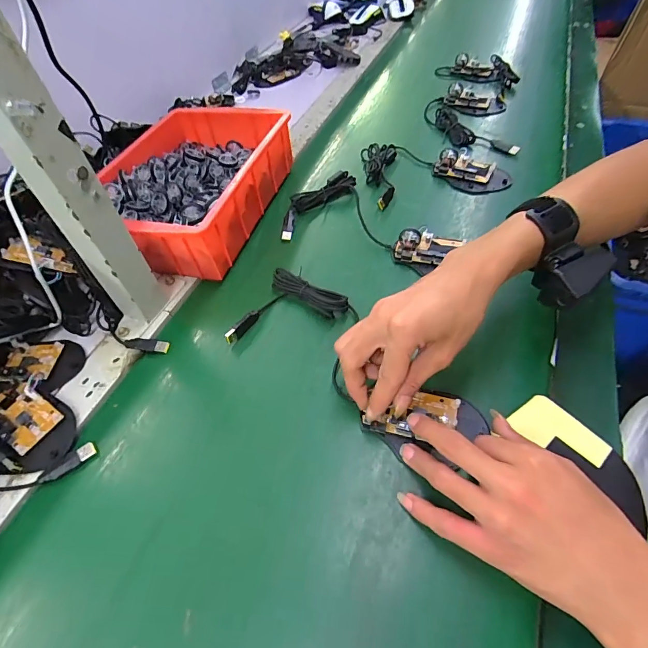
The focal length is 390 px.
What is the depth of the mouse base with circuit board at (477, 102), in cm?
69.7
